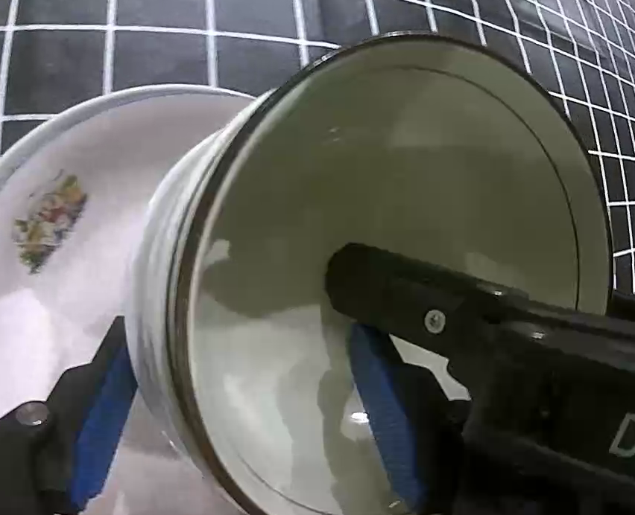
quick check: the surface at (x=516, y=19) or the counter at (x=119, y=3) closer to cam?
The counter at (x=119, y=3).
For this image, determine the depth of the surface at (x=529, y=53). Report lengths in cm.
33.2 centimeters.
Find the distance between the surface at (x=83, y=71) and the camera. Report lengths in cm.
17.9 centimeters.
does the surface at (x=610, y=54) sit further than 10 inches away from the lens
Yes.
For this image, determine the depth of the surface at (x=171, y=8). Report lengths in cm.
19.8 centimeters.
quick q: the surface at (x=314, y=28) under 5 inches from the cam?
No.
